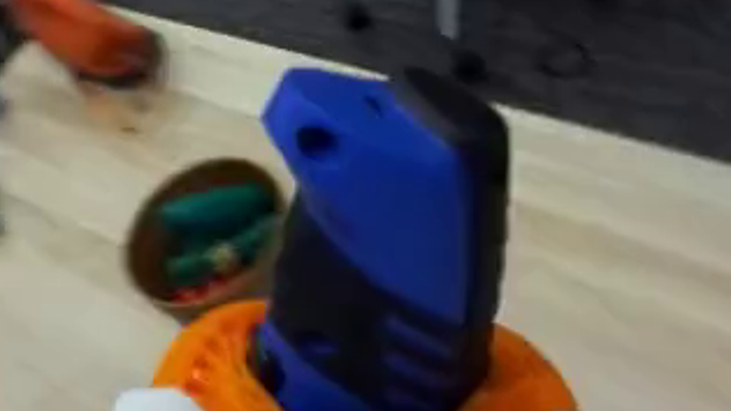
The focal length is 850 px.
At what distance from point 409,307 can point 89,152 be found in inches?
31.70

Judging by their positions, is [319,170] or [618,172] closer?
[319,170]

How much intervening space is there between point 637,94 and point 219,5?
4.096ft

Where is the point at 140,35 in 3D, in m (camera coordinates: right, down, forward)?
(-0.245, -0.184, 0.935)

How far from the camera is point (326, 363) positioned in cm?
17.3

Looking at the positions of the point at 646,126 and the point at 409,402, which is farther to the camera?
the point at 646,126

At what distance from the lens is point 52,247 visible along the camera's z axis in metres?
0.835

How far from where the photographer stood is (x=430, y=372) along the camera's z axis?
16.8 centimetres

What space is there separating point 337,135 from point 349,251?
0.023 m

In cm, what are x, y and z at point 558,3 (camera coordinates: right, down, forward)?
(46.8, -49.0, 211.9)

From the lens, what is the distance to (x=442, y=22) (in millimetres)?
2167

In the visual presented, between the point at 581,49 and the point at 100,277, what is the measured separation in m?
1.488

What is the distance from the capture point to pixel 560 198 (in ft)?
2.285

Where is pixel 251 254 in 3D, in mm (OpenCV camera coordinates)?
(-88, 38, 654)

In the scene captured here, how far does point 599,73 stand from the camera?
1.945m

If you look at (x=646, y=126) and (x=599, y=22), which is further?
(x=599, y=22)

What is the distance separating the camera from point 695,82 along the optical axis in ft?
6.082

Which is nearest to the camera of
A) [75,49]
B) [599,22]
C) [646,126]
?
[75,49]

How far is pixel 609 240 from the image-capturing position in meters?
0.659

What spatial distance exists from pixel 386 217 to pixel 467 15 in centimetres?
209.2

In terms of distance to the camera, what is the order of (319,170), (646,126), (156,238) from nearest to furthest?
(319,170) < (156,238) < (646,126)

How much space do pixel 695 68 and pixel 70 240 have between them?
148.3cm

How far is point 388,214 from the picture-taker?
0.536 feet
